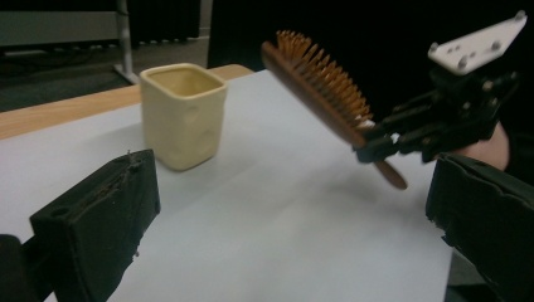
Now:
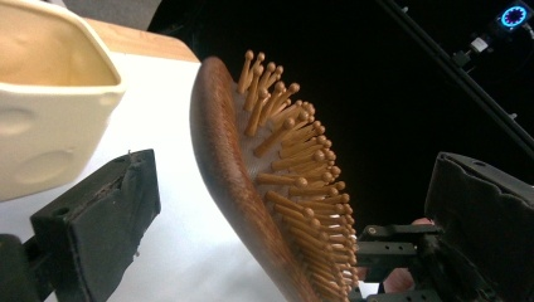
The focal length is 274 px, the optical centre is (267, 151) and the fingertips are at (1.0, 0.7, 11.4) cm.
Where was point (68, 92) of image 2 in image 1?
[206, 93]
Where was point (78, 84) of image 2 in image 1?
[208, 90]
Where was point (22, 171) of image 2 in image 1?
[197, 145]
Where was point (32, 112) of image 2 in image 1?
[197, 107]
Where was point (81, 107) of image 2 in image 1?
[213, 100]
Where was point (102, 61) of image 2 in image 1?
[210, 79]
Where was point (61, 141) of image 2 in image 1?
[208, 123]
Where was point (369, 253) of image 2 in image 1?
[396, 119]
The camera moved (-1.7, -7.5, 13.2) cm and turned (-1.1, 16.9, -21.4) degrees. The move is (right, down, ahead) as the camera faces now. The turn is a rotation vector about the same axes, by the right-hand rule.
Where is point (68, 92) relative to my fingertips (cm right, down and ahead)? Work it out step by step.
Same point in image 1: (206, 93)
Lens distortion: small
With the camera's turn undone = (206, 93) rotated by (1.1, -16.9, 21.4) degrees = (145, 45)
Shift in x = 145 - 68 = 77 px
Pixels from centre = 145 - 267 = -122 px
Depth = (focal length * move right - pixels from centre * move ahead) / shift = (274 * (-1.7) - (-122) * 13.2) / 77 = (-465.8 - (-1610.4)) / 77 = 1144.6 / 77 = 14.9 cm
Right of the camera = (x - centre x) * depth / focal length = (68 - 267) * 14.9 / 274 = -10.8 cm
Down from the camera = (y - centre y) * depth / focal length = (92 - 151) * 14.9 / 274 = -3.2 cm
From the fingertips = (right, down, depth) - fingertips = (-10.8, -3.2, 14.9) - (1.0, 0.7, 11.4) = (-11.8, -3.9, 3.5) cm
Between the fingers? no
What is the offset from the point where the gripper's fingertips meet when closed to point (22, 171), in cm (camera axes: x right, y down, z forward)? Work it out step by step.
Same point in image 1: (197, 145)
Lens distortion: small
With the camera's turn undone = (197, 145) rotated by (1.1, -16.9, 21.4) degrees = (112, 94)
Shift in x = 112 - 22 = 90 px
Pixels from centre = 112 - 267 = -155 px
Depth = (focal length * move right - pixels from centre * move ahead) / shift = (274 * (-1.7) - (-155) * 13.2) / 90 = (-465.8 - (-2046)) / 90 = 1580.2 / 90 = 17.6 cm
Right of the camera ≈ -15.9 cm
Down from the camera ≈ 1.3 cm
From the fingertips = (right, down, depth) - fingertips = (-15.9, 1.3, 17.6) - (1.0, 0.7, 11.4) = (-16.9, 0.6, 6.2) cm
Between the fingers? no
